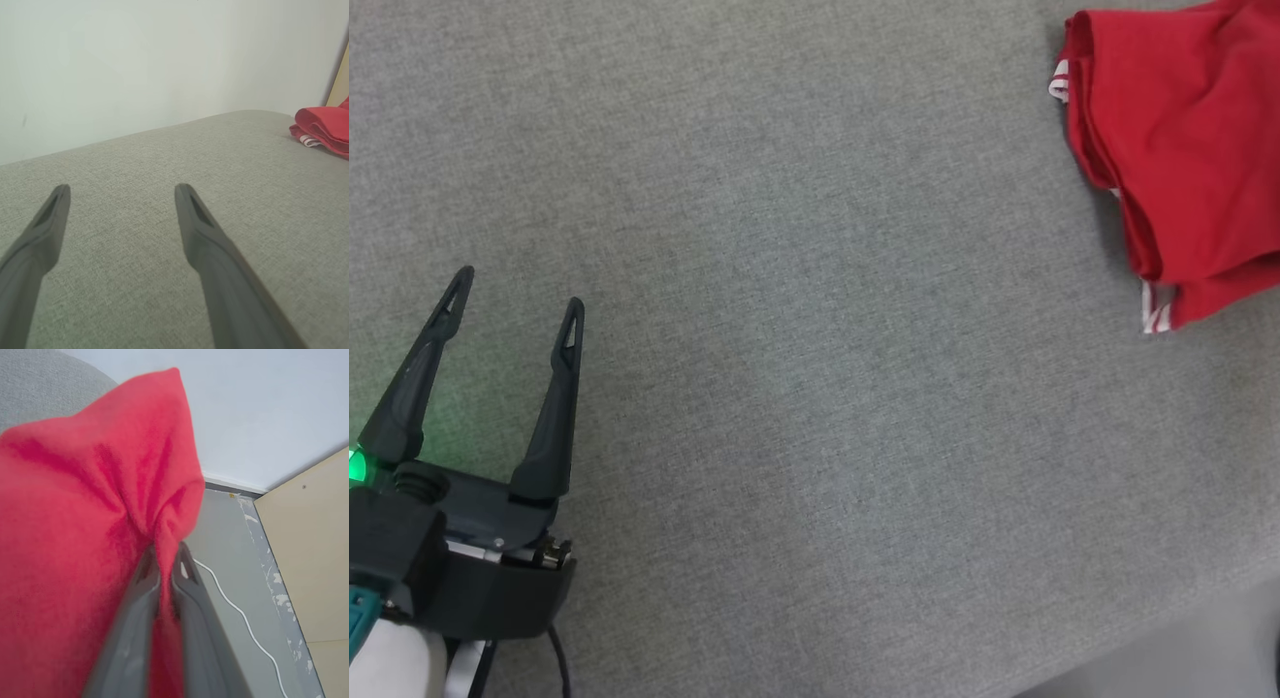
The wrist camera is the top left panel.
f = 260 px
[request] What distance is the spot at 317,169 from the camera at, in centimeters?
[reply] 30.1 cm
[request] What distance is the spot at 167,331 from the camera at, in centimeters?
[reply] 11.0 cm
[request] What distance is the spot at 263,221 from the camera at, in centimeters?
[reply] 19.6 cm
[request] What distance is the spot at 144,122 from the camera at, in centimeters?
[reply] 60.1 cm
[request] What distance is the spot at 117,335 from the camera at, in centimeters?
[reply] 10.4 cm
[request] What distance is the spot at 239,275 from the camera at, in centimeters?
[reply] 7.2 cm
